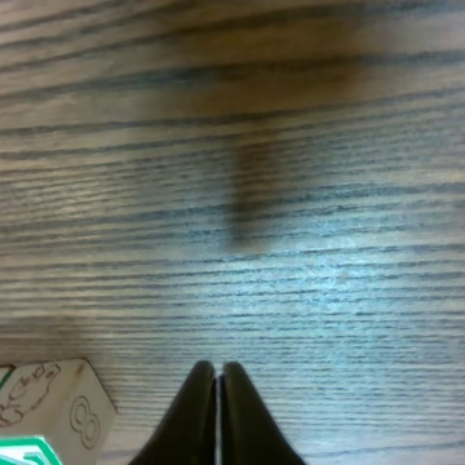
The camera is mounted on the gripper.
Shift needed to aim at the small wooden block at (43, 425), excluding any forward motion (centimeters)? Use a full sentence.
Lining the jaws up with the small wooden block at (43, 425) requires a translation of 5.1 cm left and 3.3 cm down.
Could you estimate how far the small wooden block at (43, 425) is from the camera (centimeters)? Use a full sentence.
The small wooden block at (43, 425) lies at roughly 12.3 cm from the camera.
